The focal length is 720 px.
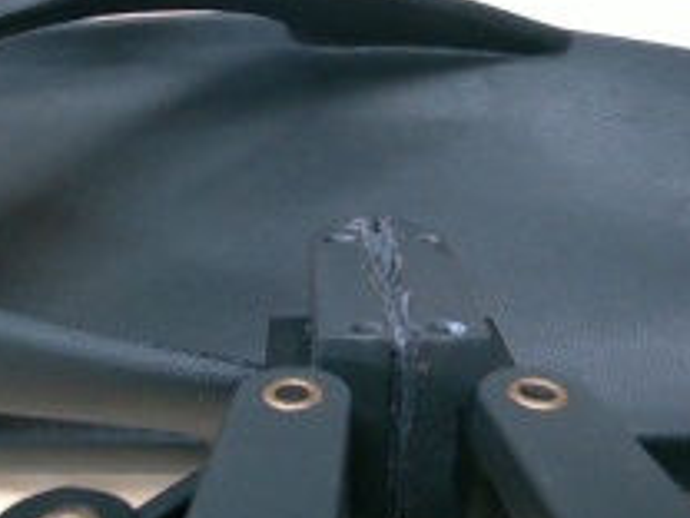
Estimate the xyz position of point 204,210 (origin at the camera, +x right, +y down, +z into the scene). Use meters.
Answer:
(-0.034, -0.012, 0.172)

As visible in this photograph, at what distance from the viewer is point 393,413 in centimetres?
8.1

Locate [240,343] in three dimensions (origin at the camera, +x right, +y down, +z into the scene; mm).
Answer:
(-22, 18, 154)

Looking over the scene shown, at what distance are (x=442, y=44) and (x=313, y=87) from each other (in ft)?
0.109

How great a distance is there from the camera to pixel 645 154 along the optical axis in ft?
0.525

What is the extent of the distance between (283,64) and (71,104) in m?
0.056

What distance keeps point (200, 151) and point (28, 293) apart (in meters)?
0.053

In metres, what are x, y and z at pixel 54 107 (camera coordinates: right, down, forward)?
(-0.075, -0.039, 0.182)

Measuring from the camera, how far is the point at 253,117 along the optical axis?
17.8cm

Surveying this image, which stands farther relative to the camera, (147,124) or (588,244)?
(147,124)

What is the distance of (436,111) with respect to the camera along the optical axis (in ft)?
0.568

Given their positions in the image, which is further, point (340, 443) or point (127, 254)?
point (127, 254)

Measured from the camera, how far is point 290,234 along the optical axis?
0.546 feet

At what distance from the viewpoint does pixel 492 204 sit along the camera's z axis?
0.533ft

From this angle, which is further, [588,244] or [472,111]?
[472,111]

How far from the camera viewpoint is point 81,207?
175 millimetres

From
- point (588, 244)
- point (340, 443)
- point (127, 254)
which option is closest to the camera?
point (340, 443)

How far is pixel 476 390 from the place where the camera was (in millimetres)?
76

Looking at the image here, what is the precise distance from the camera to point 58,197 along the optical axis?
176 millimetres

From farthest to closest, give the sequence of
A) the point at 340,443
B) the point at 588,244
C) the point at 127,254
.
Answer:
the point at 127,254
the point at 588,244
the point at 340,443

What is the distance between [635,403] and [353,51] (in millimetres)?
107

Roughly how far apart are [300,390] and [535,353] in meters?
0.069

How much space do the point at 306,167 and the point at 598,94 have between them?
6.9 cm
